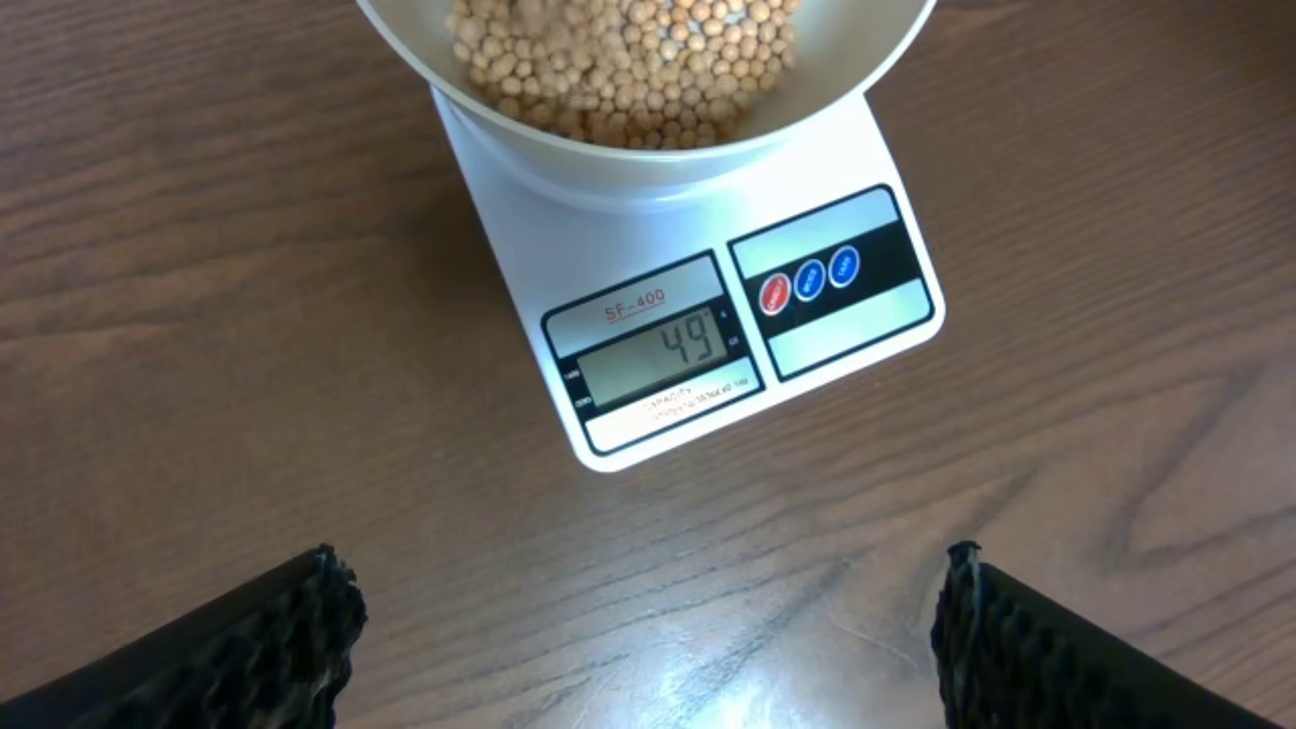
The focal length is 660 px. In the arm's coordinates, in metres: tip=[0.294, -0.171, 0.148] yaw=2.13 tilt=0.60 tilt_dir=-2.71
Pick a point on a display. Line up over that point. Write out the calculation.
Display: pixel (673, 347)
Going straight down, the gripper lands at: (611, 509)
Offset right in the image ~ 0.020 m
Offset up in the image ~ 0.061 m
Image right, in the arm's axes = (cos(yaw), sin(yaw)) = (cos(2.13), sin(2.13)) = (-0.531, 0.848)
Image up, in the arm's axes = (-sin(yaw), cos(yaw)) = (-0.848, -0.531)
Move = offset right * image right + offset up * image up = 0.020 * (-0.531, 0.848) + 0.061 * (-0.848, -0.531) = (-0.062, -0.015) m
Target = tip + move = (0.294, -0.171) + (-0.062, -0.015) = (0.232, -0.186) m
Length of the move = sqrt((-0.062)**2 + (-0.015)**2) = 0.064 m
Lined up before the move (within 0.02 m)? 0.064 >= 0.02, so no
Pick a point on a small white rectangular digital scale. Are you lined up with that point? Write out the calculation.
Small white rectangular digital scale: pixel (713, 294)
Going straight down, the gripper lands at: (611, 509)
Offset right in the image ~ 0.035 m
Offset up in the image ~ 0.081 m
Image right, in the arm's axes = (cos(yaw), sin(yaw)) = (cos(2.13), sin(2.13)) = (-0.531, 0.848)
Image up, in the arm's axes = (-sin(yaw), cos(yaw)) = (-0.848, -0.531)
Move = offset right * image right + offset up * image up = 0.035 * (-0.531, 0.848) + 0.081 * (-0.848, -0.531) = (-0.087, -0.013) m
Target = tip + move = (0.294, -0.171) + (-0.087, -0.013) = (0.207, -0.184) m
Length of the move = sqrt((-0.087)**2 + (-0.013)**2) = 0.088 m
Lined up (within 0.02 m)? 0.088 >= 0.02, so no
